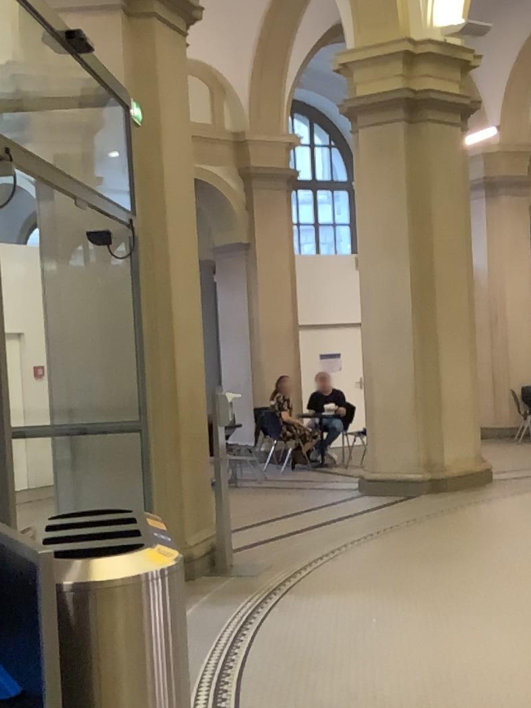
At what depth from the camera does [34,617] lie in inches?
88.1

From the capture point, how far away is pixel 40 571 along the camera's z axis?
2.25 meters

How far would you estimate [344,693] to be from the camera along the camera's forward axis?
469 cm

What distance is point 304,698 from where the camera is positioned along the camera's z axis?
4651mm
